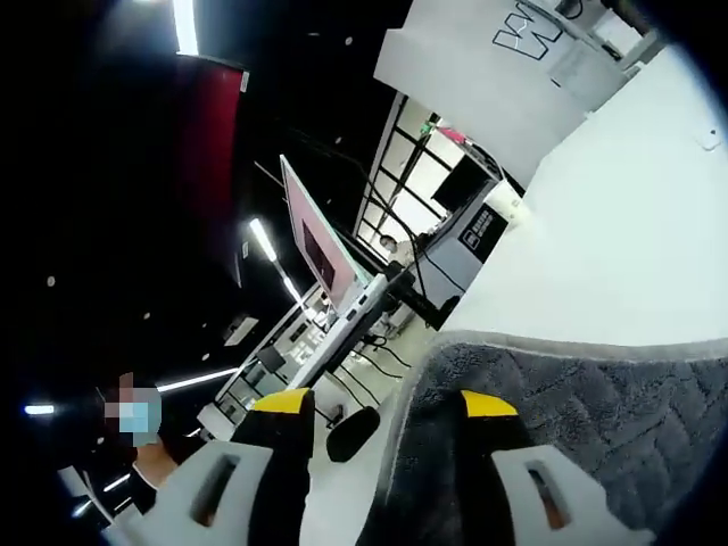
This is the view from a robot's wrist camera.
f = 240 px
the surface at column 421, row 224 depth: 180.9 in.
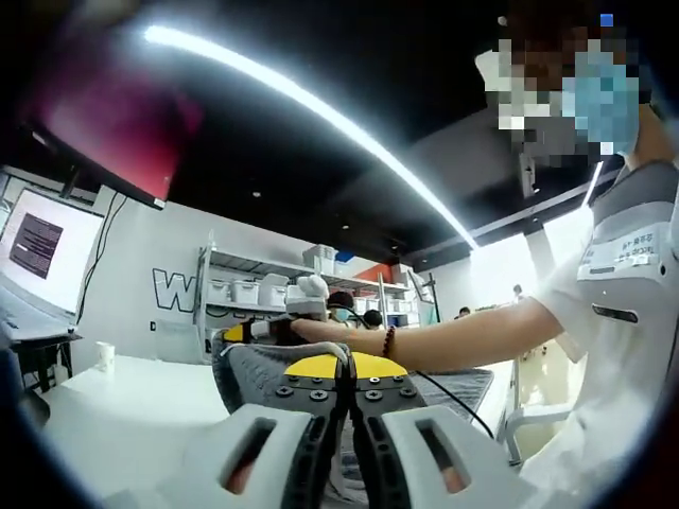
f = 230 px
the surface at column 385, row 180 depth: 120.8 in.
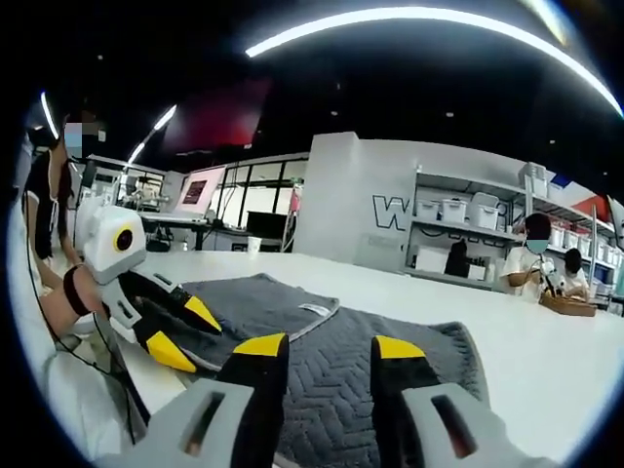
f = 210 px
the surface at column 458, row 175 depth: 74.4 in.
